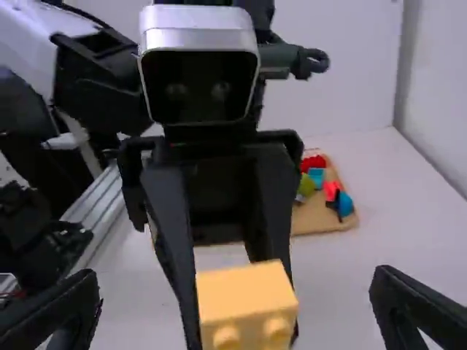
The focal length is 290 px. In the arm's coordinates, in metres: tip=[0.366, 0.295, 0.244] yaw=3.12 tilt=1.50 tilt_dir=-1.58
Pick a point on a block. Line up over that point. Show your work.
Block: pixel (247, 299)
Going straight down, the gripper lands at: (237, 285)
Gap right in the picture: about 0.004 m
Gap up in the picture: about -0.005 m
Picture right, in the arm's axes = (cos(yaw), sin(yaw)) = (cos(3.12), sin(3.12)) = (-1.000, 0.022)
Picture up, in the arm's axes = (-sin(yaw), cos(yaw)) = (-0.022, -1.000)
Move = gap right * picture right + gap up * picture up = 0.004 * (-1.000, 0.022) + (-0.005) * (-0.022, -1.000) = (-0.004, 0.005) m
Target = tip + move = (0.366, 0.295) + (-0.004, 0.005) = (0.362, 0.300) m
Length of the move = sqrt((-0.004)^2 + 0.005^2) = 0.006 m
Lined up before moving (within 0.02 m)? 0.006 < 0.02, so yes
